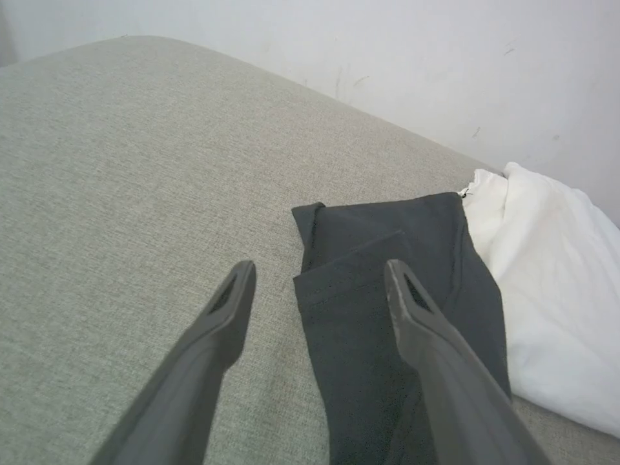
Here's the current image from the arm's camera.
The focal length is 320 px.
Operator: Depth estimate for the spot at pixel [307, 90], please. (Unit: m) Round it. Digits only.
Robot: 0.41
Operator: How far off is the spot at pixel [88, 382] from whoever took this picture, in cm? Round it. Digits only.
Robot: 14
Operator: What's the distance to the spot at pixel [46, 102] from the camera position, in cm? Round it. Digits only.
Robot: 25
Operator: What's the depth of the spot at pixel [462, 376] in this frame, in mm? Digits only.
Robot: 63
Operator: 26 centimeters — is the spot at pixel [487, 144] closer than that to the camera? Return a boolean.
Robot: false
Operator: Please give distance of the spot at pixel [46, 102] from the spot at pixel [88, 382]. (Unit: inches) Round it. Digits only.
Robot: 9
